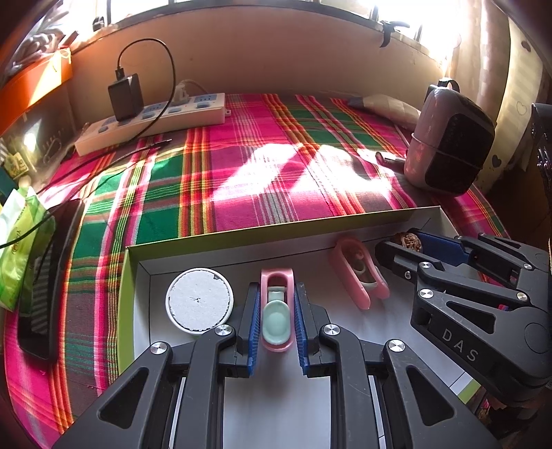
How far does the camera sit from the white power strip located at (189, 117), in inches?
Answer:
Roughly 9.2 in from the viewpoint.
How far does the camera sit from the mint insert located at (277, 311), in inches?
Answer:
Roughly 4.0 in from the viewpoint.
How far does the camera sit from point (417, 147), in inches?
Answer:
Roughly 7.0 in from the viewpoint.
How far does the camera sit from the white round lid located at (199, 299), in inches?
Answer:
Roughly 3.6 in from the viewpoint.
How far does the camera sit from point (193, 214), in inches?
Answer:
Roughly 6.3 in from the viewpoint.
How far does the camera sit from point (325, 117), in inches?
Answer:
Roughly 11.8 in from the viewpoint.
